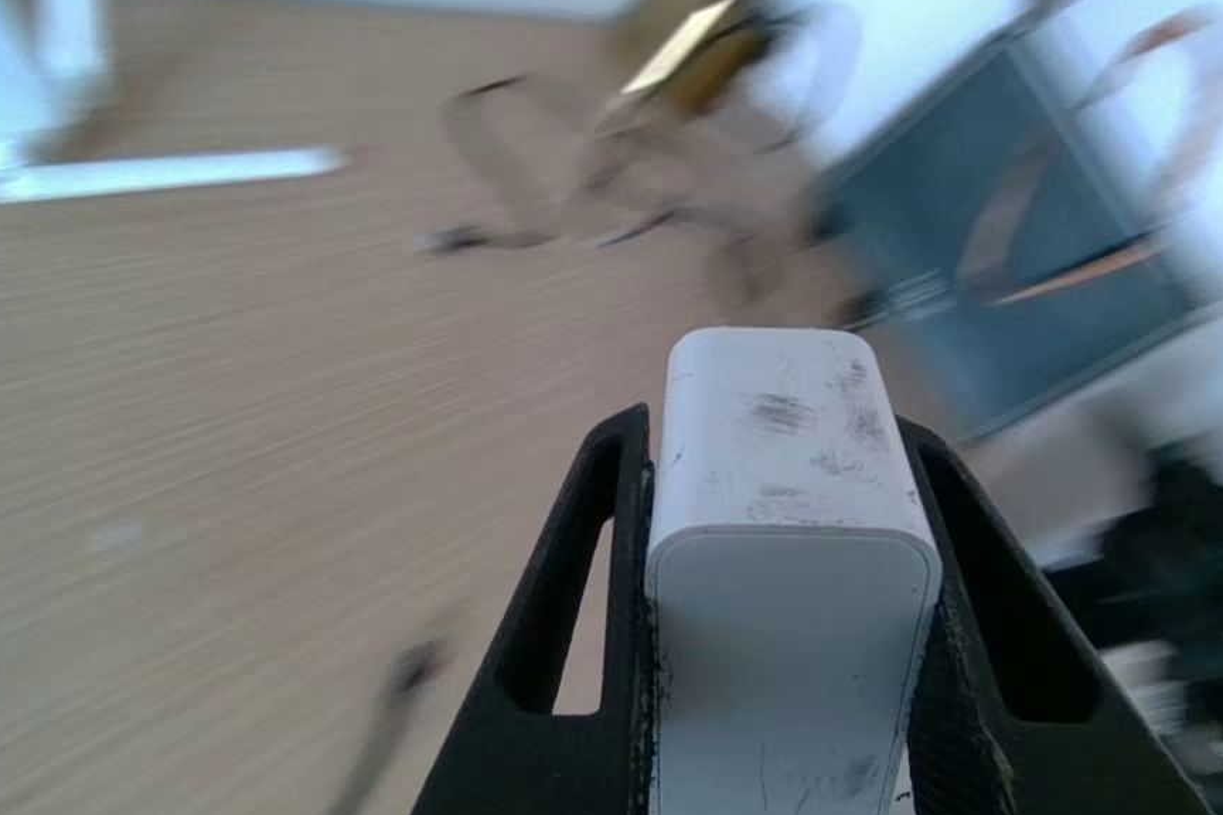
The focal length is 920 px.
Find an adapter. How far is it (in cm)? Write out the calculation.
Position in the image: (789, 586)
Edges: (651, 598), (935, 607)
Span in the image = √((935 − 651)² + (607 − 598)²) = 284 px
Real span ≈ 2.9 cm
Depth = focal length × real span / span in the image = 920 × 2.9 / 284 = 9.4 cm
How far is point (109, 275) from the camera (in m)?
0.451
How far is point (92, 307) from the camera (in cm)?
43.7
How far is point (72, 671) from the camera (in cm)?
36.1
